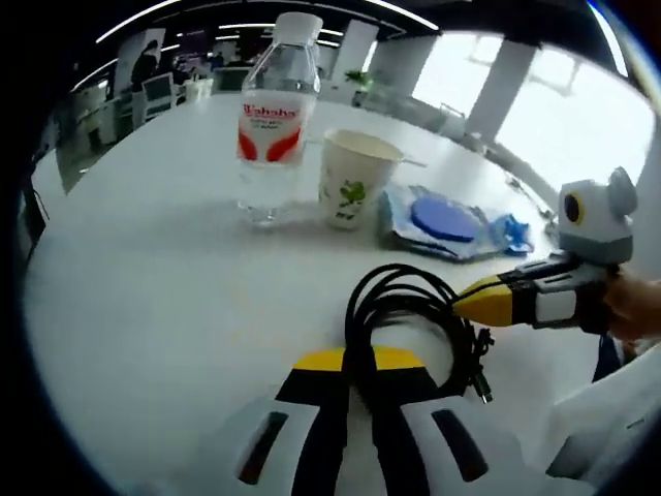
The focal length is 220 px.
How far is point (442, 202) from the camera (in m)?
0.304
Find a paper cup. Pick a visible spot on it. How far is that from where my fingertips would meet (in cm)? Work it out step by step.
Where the fingertips would meet: at (347, 339), depth ≈ 12.4 cm
Paper cup: at (358, 162), depth ≈ 15.6 cm
Ahead = object depth − fingertip depth = 15.6 − 12.4 = 3.2 cm
Right of the fingertips ≈ 0.8 cm
Down from the fingertips ≈ -12.0 cm
Distance = √(ahead² + right² + down²) = √(3.2² + 0.8² + (-12.0)²) = 12.4 cm
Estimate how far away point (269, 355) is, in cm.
11.4
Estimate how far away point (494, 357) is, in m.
0.156
